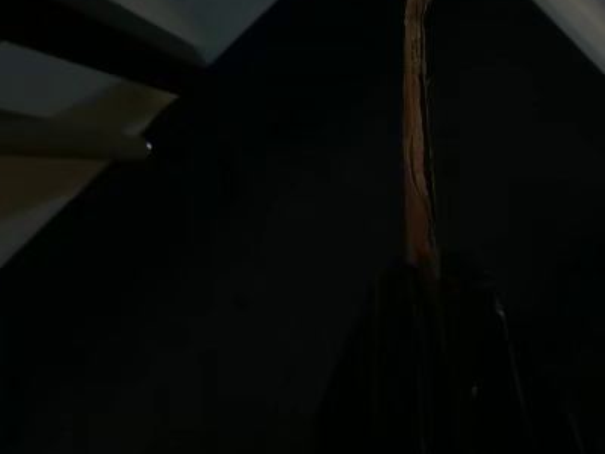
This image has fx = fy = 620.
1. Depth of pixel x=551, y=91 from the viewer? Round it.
0.61 m
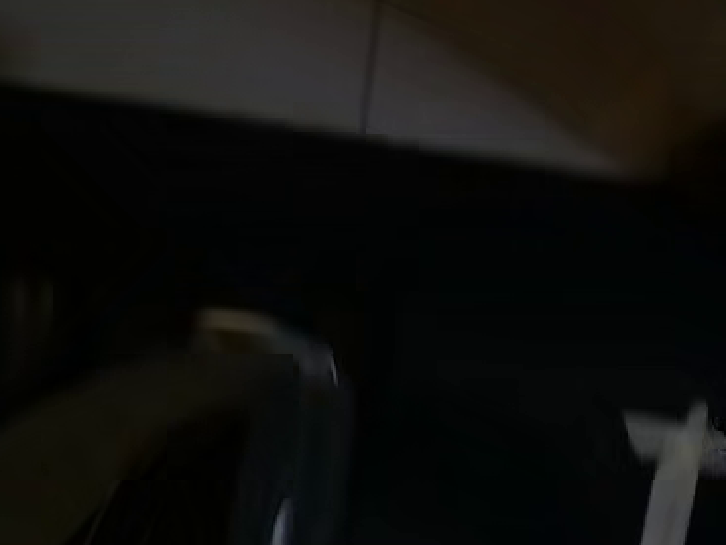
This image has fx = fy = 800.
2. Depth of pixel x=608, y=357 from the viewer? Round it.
0.63 m
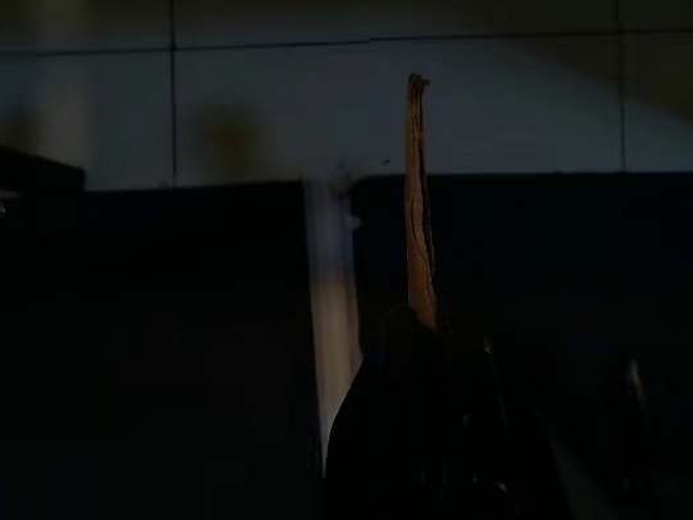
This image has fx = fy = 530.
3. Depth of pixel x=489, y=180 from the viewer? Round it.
0.68 m
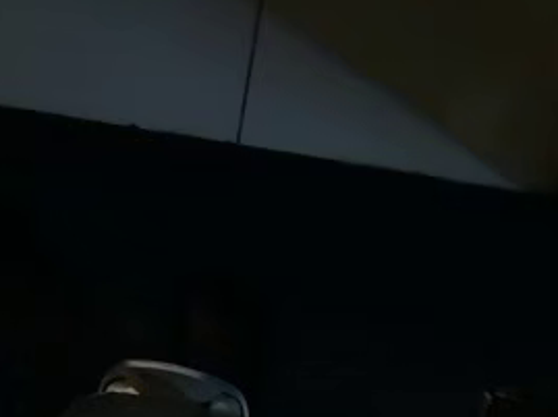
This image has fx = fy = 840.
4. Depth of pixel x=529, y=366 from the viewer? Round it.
0.67 m
